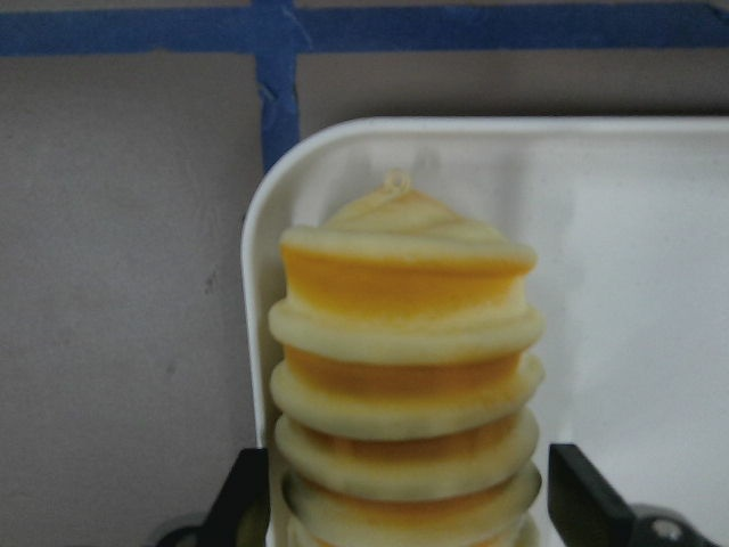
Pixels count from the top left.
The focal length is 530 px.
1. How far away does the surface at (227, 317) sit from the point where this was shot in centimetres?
Estimated at 15.3 cm.
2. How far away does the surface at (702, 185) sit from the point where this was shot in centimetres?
Estimated at 13.5 cm.
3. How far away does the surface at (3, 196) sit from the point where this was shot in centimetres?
Estimated at 14.3 cm.
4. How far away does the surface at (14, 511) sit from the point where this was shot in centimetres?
Estimated at 17.9 cm.
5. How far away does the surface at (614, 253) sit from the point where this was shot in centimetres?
Estimated at 14.2 cm.
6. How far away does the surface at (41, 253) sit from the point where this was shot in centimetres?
Estimated at 14.8 cm.
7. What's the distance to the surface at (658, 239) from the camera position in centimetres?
About 14.0 cm from the camera.
